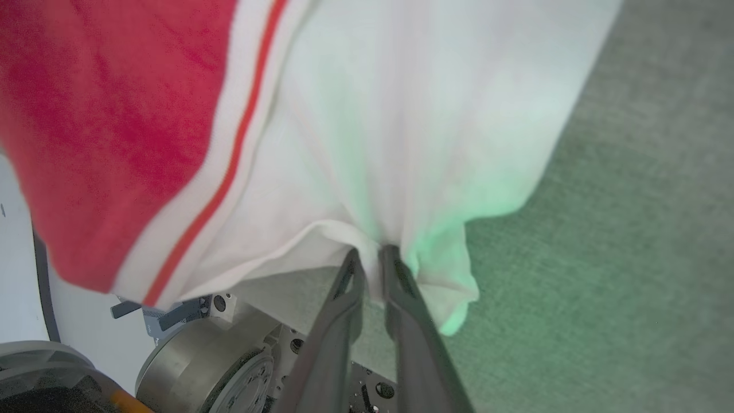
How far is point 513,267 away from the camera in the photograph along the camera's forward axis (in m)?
0.082

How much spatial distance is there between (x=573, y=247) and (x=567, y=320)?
0.083 feet

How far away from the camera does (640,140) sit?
0.063 metres

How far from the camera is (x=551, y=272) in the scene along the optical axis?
0.080 m

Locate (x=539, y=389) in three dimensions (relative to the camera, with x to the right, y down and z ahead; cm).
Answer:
(6.0, 6.3, 9.6)

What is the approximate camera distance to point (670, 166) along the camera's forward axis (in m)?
0.062

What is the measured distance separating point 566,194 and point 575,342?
48 millimetres

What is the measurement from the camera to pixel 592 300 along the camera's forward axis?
0.079m

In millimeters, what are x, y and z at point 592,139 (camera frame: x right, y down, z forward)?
(54, -16, 67)

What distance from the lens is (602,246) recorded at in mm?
73

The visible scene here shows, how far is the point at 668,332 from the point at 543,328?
0.101 feet

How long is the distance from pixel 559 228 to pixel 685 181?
2.8 centimetres

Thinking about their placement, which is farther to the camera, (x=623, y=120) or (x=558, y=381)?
(x=558, y=381)

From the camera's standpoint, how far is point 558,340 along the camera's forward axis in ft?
0.288

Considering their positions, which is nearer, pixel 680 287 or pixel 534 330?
pixel 680 287

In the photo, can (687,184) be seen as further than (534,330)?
No

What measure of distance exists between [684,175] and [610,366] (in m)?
0.060

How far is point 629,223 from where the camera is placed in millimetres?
69

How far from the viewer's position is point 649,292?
72 millimetres

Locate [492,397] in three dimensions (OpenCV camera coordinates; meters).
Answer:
(0.047, 0.071, 0.103)

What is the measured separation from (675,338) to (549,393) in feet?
0.137
